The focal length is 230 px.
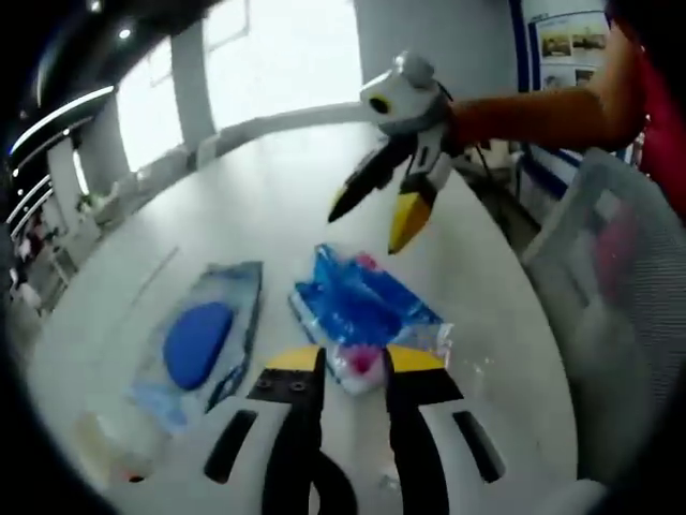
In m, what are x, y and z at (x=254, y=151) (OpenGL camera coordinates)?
(-0.508, 0.519, -1.026)

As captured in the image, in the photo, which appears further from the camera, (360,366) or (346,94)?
(346,94)

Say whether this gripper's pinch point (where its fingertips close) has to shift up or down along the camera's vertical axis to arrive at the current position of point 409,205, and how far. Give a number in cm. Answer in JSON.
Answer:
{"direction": "up", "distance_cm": 8.4}

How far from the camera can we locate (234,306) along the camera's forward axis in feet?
0.719

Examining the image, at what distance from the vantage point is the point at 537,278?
0.702 ft

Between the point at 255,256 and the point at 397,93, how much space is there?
26.9 centimetres

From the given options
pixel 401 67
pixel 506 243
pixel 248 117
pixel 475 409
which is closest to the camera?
pixel 475 409

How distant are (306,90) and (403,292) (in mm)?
2379

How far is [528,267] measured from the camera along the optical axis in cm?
23.1

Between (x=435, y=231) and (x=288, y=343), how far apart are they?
0.244m

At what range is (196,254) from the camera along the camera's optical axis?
321mm

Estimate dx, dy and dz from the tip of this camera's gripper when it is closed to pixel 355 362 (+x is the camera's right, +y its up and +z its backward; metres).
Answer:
(0.005, -0.036, -0.039)

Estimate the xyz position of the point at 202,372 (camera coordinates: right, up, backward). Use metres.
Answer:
(-0.136, -0.109, -0.151)

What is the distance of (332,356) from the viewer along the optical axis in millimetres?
172

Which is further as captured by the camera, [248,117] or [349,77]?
[248,117]

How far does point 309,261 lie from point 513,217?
1964 mm

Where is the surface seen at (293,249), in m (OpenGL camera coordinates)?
(-0.081, 0.003, -0.306)

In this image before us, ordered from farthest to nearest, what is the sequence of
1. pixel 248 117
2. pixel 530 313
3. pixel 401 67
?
pixel 248 117 → pixel 530 313 → pixel 401 67

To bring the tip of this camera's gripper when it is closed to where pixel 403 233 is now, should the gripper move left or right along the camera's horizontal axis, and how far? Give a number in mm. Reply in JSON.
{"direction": "right", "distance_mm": 39}

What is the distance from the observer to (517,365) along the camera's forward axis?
14.3 centimetres

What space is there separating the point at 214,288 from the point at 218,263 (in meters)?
0.072

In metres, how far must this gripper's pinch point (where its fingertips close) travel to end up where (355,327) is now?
0.060

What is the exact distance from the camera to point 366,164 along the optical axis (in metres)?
0.249

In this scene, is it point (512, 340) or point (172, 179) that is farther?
point (172, 179)

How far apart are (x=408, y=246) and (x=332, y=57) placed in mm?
2280

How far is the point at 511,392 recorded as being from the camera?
125 millimetres

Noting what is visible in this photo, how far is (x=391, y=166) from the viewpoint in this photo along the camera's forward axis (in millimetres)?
257
